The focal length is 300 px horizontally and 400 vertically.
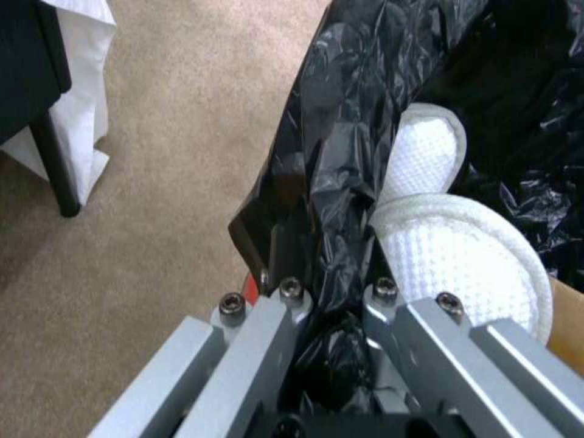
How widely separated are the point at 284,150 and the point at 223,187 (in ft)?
1.64

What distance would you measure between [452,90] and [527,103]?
46mm

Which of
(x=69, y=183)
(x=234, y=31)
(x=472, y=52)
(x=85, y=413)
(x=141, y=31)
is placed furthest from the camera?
(x=234, y=31)

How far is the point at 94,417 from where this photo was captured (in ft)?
1.28

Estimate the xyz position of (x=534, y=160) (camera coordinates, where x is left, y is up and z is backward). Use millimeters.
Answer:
(-152, 27, -185)

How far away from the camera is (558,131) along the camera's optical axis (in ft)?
0.56

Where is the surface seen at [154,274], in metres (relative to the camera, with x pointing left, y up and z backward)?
(0.224, -0.070, -0.487)

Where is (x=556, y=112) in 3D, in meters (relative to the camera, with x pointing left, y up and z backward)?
(-0.150, 0.045, -0.168)

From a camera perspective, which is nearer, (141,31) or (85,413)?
(85,413)

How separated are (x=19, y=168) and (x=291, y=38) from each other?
2.238 ft

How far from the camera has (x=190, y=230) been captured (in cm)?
53.7

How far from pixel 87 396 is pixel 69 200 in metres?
0.22

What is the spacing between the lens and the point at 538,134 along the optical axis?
17.7 cm

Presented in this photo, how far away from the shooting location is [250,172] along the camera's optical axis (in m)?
0.64

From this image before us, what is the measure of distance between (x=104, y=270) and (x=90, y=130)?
16.0 centimetres

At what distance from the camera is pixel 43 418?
0.37m

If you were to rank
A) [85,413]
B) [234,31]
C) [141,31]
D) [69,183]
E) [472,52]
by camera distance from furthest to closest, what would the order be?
[234,31]
[141,31]
[69,183]
[85,413]
[472,52]

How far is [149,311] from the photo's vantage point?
0.46 m

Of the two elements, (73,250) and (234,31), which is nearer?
(73,250)

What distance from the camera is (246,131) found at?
0.67 meters

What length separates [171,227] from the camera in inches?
20.71

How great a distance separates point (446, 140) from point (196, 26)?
0.74 metres

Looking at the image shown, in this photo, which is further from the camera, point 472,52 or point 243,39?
point 243,39
